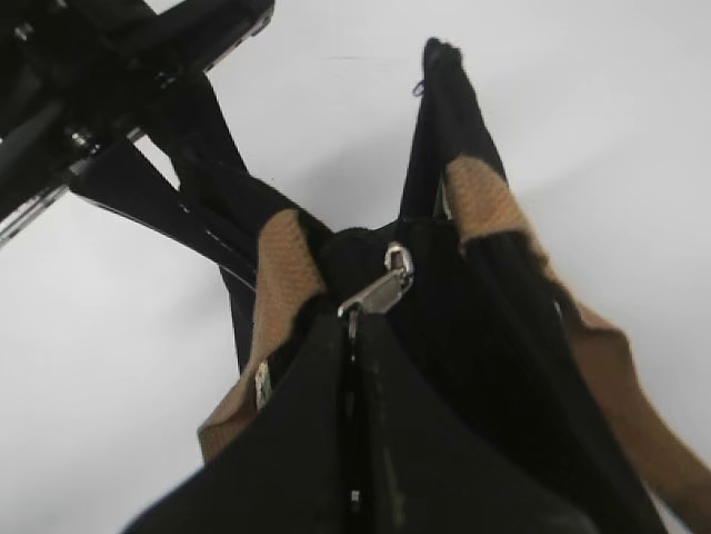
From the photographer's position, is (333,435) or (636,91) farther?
(636,91)

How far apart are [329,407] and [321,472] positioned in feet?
0.06

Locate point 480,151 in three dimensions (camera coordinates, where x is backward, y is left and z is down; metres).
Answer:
(-0.134, -0.030, -0.023)

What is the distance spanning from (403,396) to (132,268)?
0.30 m

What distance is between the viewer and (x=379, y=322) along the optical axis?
0.11 meters

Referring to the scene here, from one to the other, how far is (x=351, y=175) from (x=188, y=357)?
0.15 m

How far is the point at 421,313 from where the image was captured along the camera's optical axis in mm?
135

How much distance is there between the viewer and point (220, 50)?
223mm

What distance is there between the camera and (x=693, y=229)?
0.32 meters

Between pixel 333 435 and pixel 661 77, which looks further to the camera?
pixel 661 77

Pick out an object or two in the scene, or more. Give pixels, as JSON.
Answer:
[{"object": "zipper", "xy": [378, 293]}]

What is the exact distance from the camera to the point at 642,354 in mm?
295

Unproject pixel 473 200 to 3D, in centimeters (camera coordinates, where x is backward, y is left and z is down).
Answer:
(-13.1, -2.8, -1.1)

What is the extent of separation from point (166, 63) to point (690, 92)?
1.053 ft

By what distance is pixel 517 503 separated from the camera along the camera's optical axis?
0.06 metres

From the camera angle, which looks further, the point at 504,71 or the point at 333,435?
the point at 504,71

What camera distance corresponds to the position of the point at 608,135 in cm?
34.6

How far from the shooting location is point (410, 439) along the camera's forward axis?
0.243ft
